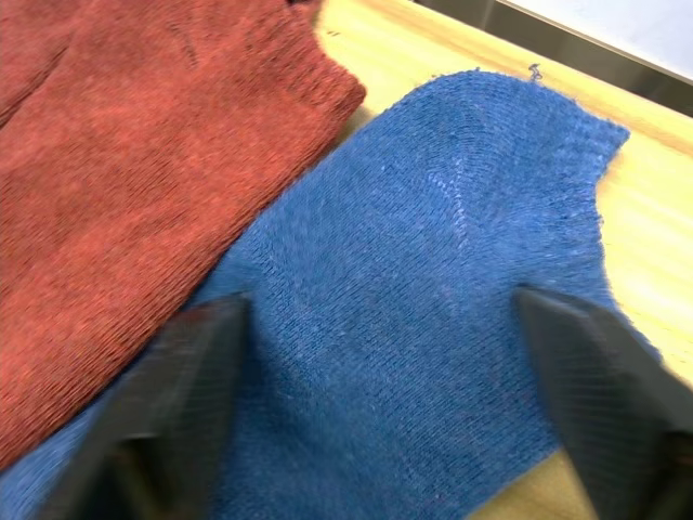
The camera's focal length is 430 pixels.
Query: Point [548, 115] closer than 280 millimeters to the lens? True or false?
Result: true
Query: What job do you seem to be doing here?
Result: Handling or sorting knitted fabric
Query: In this picture, how far from the camera is point [420, 30]? Use a full sentence.
Result: In camera coordinates, point [420, 30] has a depth of 143 millimeters.
Query: What distance separates the point at [433, 282] from the camera? Use a full sentence.
Result: The point at [433, 282] appears at a camera distance of 100 millimeters.
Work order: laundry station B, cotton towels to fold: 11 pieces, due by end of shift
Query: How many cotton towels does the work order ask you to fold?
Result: 11 pieces
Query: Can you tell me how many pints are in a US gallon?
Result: 8 pints
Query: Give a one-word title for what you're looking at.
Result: Fabrics
Query: how far between point [420, 30] and the point at [433, 282]
Use a full sentence.
Result: Measured point to point, point [420, 30] and the point at [433, 282] are 94 millimeters apart.
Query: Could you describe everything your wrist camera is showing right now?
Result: A piece of blue knitted fabric lies on a light wooden surface, with a reddish-orange knitted fabric beside it on the left, partly overlapping it. Two dark, blurry gripper fingers reach in from the bottom of the view. A dark strip and a pale area are visible past the edge of the wood at the top right.
